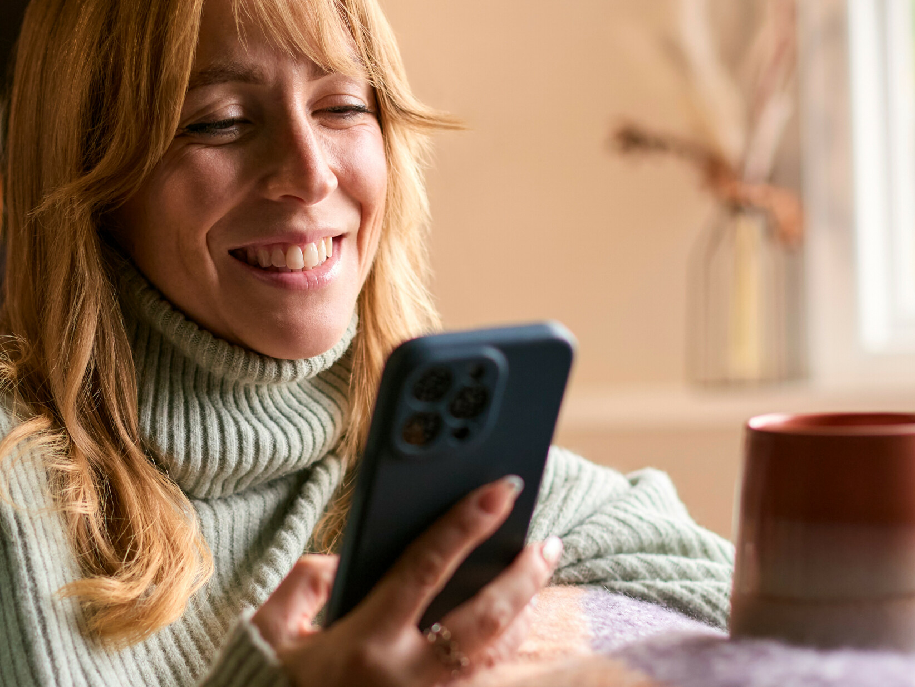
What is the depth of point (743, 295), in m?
2.410
